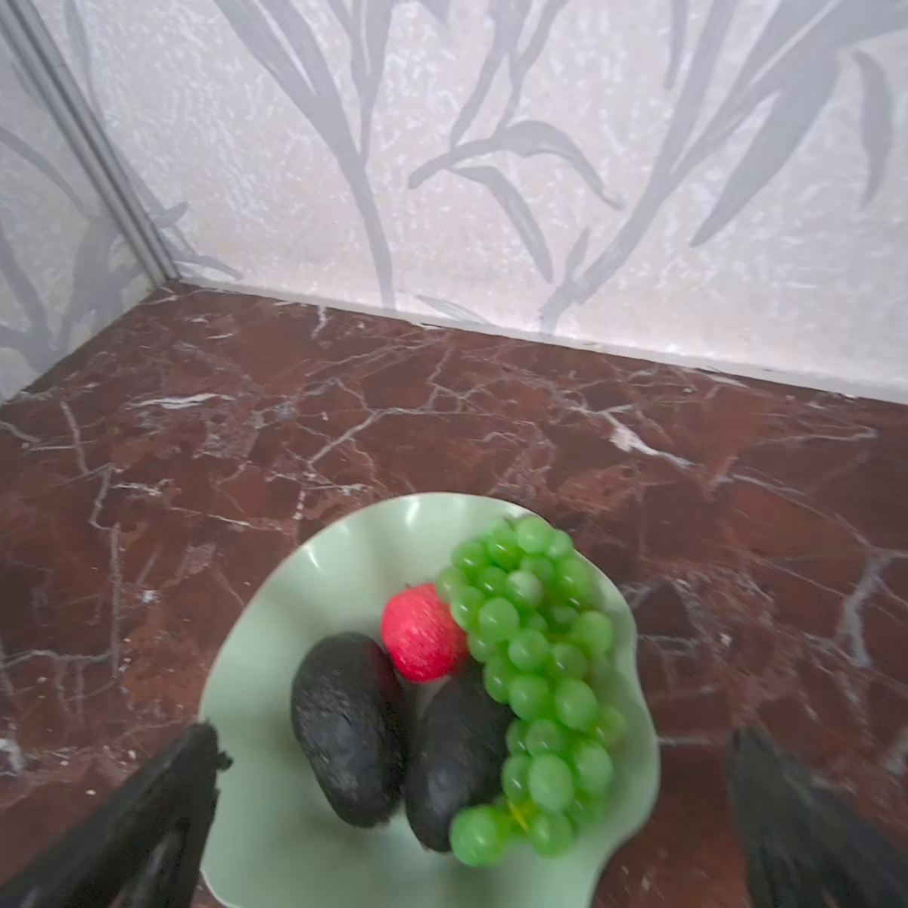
Compute the depth of the red fruit in camera coordinates.
a. 47.9 centimetres
b. 28.4 centimetres
Answer: b
Suppose you drive the end effector forward by 10 centimetres. Would you still come up short of the bowl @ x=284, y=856?
a. No
b. Yes
Answer: a
Lateral offset, tool tip to the avocado @ x=349, y=726?
a. 5.5 centimetres left
b. 5.5 centimetres right
Answer: a
How far is the avocado @ x=349, y=726 from where the picture was taken?
a. 12.1 centimetres
b. 25.6 centimetres
c. 54.2 centimetres
Answer: b
Horizontal and vertical move so the jaws point at the bowl?
a. 8.2 centimetres left, 17.3 centimetres up
b. 8.2 centimetres right, 17.3 centimetres down
c. 8.2 centimetres left, 17.3 centimetres down
d. 8.2 centimetres right, 17.3 centimetres up
Answer: c
do i go right to grab the red fruit?
a. Yes
b. No
Answer: b
